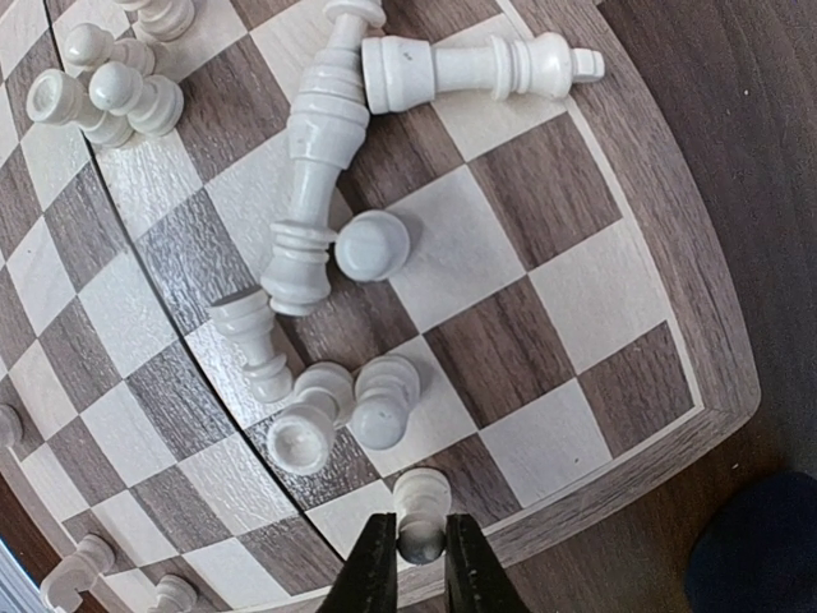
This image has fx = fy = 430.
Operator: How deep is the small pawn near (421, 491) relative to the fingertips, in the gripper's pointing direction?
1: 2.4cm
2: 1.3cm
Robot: 2
